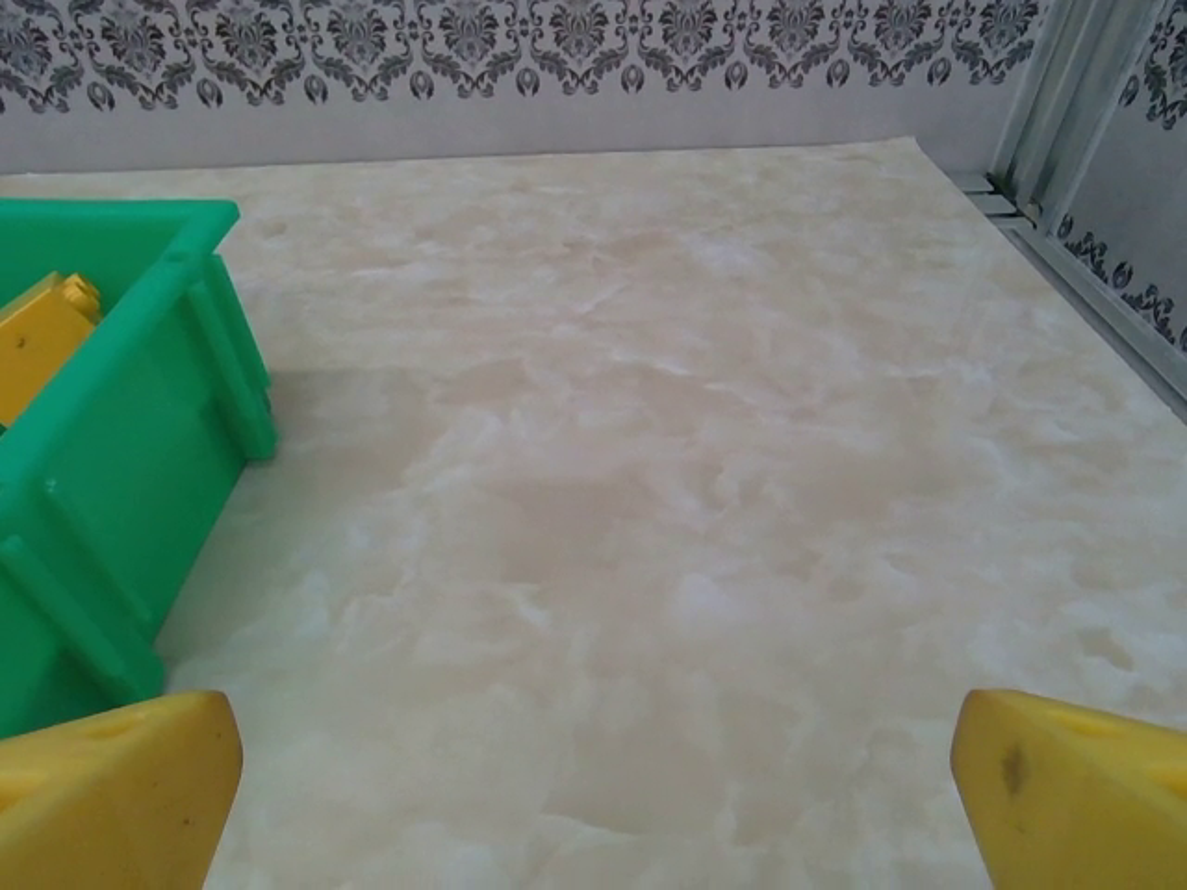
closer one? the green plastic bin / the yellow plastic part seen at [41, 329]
green plastic bin
